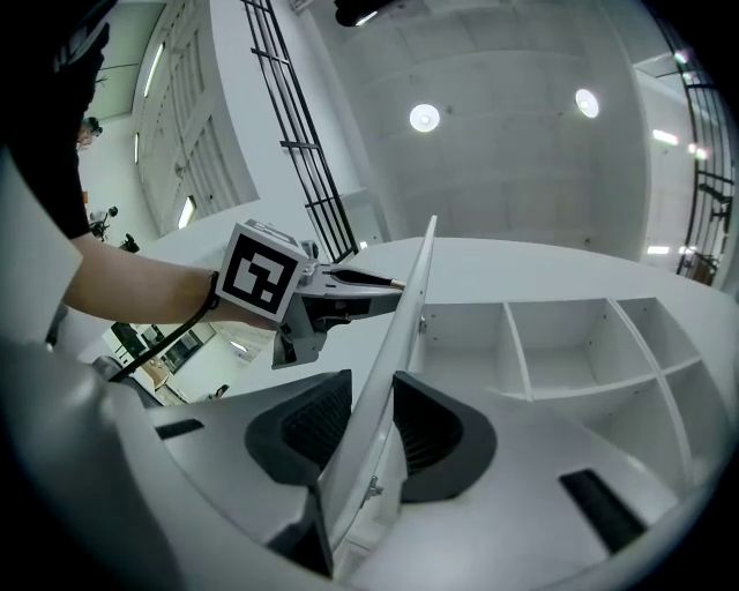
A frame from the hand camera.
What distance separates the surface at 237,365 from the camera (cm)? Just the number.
446.5
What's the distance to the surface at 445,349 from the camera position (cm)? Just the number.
69.2
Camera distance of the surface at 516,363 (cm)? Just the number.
33.8
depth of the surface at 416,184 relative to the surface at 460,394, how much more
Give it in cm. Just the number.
400.3
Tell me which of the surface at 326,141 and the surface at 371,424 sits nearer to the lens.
surface at 371,424
